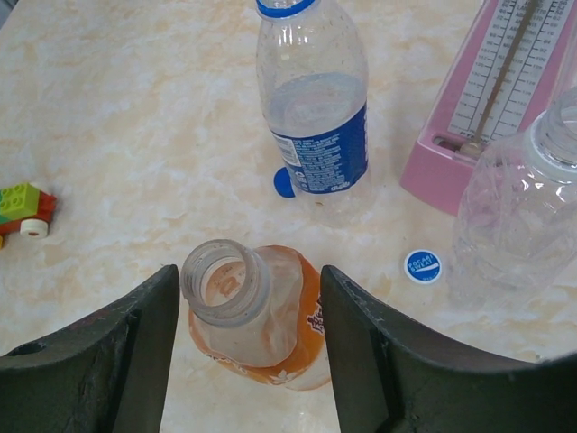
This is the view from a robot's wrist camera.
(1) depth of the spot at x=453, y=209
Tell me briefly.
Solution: Relative to the camera, the spot at x=453, y=209 sits at a depth of 0.339 m.
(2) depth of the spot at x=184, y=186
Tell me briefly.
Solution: Relative to the camera, the spot at x=184, y=186 sits at a depth of 0.417 m.
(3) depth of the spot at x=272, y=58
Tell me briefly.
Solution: Relative to the camera, the spot at x=272, y=58 sits at a depth of 0.196 m.
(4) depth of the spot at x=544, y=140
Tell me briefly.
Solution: Relative to the camera, the spot at x=544, y=140 sits at a depth of 0.150 m.
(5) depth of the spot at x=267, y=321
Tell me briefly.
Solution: Relative to the camera, the spot at x=267, y=321 sits at a depth of 0.144 m.
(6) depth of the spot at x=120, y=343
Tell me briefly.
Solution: Relative to the camera, the spot at x=120, y=343 sits at a depth of 0.079 m.
